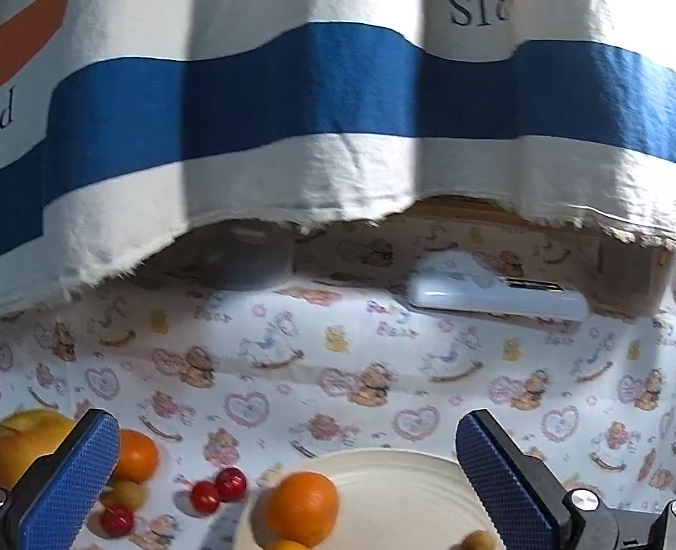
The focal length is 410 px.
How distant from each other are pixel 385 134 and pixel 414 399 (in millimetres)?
187

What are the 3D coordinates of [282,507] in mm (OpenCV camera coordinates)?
(-29, 134, 206)

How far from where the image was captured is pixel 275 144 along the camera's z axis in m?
0.213

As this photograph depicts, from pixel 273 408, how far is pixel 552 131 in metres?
0.273

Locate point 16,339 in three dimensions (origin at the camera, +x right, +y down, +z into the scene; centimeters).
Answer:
(-29.9, 5.8, 29.0)

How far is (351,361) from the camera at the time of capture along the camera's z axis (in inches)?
11.03

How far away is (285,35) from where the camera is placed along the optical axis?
0.642 ft

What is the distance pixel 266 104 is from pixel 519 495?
0.214 meters

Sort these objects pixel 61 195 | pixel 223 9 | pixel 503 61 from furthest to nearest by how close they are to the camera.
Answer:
pixel 503 61 > pixel 223 9 > pixel 61 195

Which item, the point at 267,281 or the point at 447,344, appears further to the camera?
the point at 267,281

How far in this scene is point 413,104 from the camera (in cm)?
24.1

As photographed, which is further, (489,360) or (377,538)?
(489,360)

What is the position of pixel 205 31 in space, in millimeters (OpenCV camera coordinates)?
(-77, -154, 212)

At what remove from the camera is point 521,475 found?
2.93 inches

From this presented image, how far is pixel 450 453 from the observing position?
0.297 m

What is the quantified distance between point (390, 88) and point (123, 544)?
1.068 feet

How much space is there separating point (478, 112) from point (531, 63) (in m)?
0.076

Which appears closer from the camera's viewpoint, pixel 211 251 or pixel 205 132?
pixel 205 132

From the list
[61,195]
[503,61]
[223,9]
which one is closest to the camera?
[61,195]

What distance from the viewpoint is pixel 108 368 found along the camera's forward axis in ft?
0.956

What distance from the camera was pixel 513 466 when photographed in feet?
0.256

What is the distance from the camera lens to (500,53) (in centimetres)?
26.2

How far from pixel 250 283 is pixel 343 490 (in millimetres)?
166
